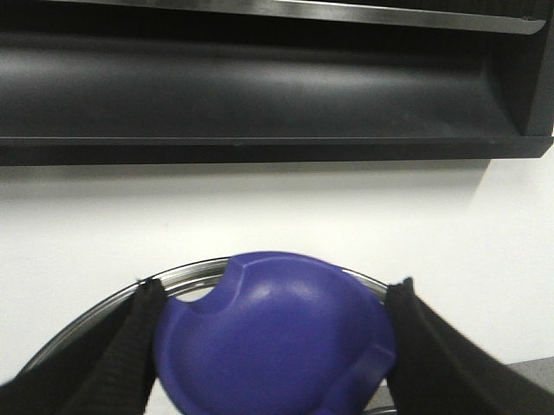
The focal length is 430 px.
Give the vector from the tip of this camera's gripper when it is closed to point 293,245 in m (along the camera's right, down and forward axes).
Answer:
(0.018, 0.026, 0.345)

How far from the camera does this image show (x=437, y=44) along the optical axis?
42.5 cm

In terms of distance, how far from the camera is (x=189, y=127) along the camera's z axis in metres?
0.35

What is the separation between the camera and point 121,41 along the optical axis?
0.35m

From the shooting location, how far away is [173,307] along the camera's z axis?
92mm

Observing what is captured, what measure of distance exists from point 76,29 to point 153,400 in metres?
0.34

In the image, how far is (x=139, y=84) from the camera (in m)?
0.35

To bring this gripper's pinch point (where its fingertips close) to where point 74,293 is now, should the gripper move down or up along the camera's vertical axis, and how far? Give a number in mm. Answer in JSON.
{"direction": "down", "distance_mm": 67}

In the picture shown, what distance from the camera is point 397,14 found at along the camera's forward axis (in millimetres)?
361

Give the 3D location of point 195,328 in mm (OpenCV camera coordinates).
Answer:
(-20, 33, 103)

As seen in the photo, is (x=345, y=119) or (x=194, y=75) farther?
(x=345, y=119)

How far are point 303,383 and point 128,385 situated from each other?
50 mm

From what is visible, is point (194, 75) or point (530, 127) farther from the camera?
point (530, 127)

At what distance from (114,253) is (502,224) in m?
0.44

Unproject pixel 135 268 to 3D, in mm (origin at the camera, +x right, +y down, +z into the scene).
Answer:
(-141, 77, 424)

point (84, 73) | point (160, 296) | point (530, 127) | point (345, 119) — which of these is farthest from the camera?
point (530, 127)

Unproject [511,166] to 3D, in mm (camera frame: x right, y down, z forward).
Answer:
(274, -28, 505)

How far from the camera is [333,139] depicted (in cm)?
37.3

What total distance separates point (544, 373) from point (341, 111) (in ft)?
1.53

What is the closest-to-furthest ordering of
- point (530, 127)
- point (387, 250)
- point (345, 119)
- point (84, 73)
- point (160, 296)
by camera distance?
point (160, 296), point (84, 73), point (345, 119), point (530, 127), point (387, 250)

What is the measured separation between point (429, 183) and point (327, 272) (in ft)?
1.31

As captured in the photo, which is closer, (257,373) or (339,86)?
(257,373)

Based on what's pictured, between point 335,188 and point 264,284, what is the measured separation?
349 millimetres

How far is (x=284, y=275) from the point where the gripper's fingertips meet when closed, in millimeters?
10

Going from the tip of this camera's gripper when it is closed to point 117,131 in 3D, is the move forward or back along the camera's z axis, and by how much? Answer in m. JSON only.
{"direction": "forward", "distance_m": 0.221}

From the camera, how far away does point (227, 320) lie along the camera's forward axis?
0.11m

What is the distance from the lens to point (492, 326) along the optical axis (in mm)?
560
